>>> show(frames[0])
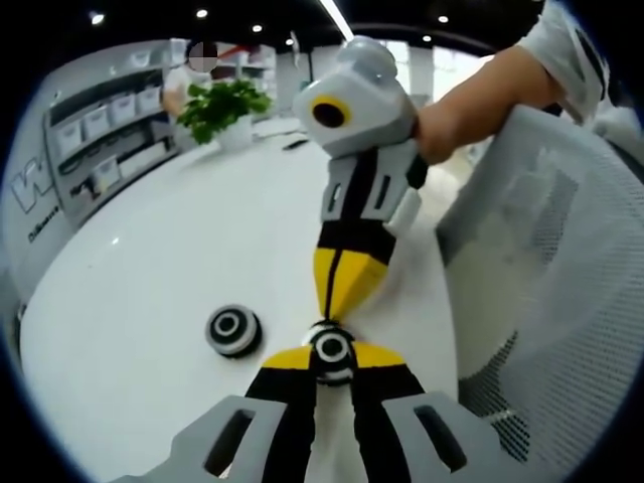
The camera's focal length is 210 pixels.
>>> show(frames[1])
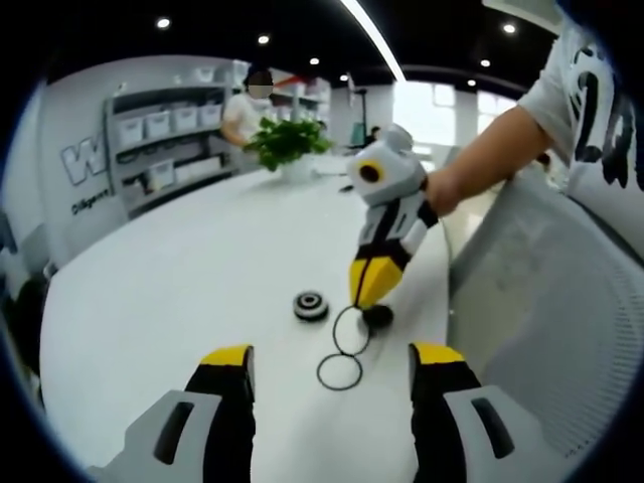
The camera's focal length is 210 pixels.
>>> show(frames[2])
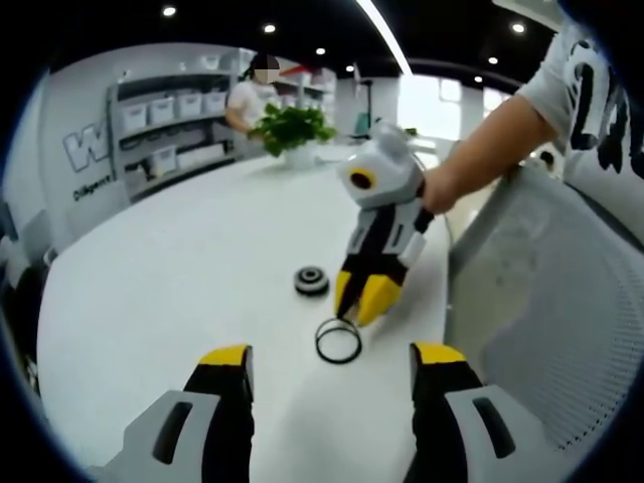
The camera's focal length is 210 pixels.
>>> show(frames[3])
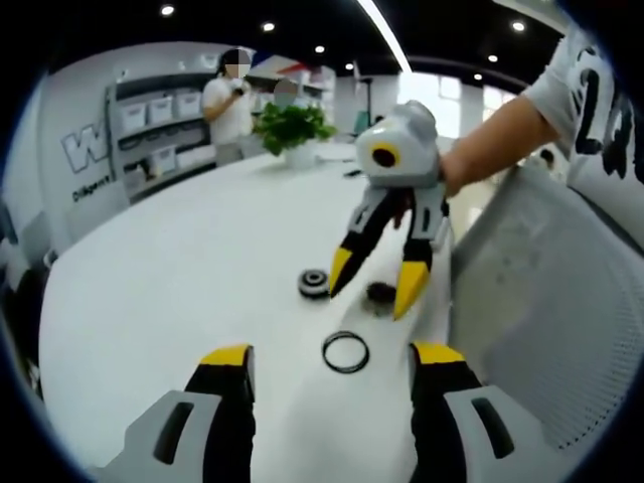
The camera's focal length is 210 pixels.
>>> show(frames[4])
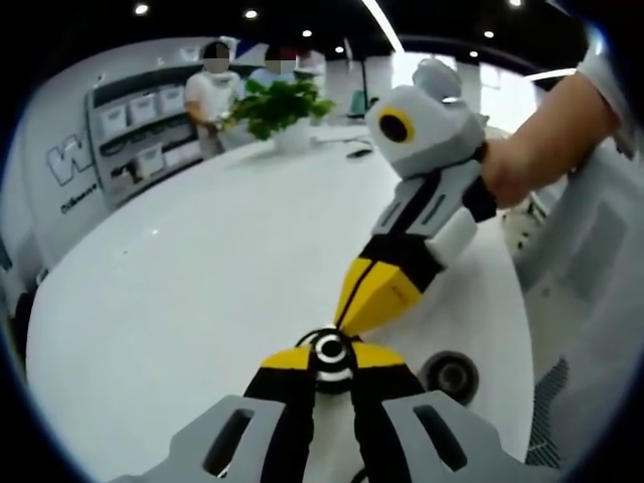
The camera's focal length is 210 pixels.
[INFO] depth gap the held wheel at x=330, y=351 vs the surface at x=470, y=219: 21 mm
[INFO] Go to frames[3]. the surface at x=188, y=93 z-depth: 1643 mm
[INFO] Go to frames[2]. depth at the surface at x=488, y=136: 200 mm
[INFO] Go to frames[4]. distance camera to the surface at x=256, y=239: 263 mm
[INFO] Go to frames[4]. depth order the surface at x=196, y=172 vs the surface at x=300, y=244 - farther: the surface at x=196, y=172
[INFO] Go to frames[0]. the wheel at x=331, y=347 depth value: 128 mm
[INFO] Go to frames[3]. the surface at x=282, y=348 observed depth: 193 mm
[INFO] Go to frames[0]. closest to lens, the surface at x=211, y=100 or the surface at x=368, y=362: the surface at x=368, y=362
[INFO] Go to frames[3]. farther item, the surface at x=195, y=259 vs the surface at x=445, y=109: the surface at x=445, y=109
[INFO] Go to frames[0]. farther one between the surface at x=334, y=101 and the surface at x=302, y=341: the surface at x=302, y=341
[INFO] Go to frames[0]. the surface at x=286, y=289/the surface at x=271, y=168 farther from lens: the surface at x=271, y=168
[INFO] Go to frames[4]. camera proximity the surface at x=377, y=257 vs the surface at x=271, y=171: the surface at x=377, y=257
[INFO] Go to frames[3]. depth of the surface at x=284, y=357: 184 mm
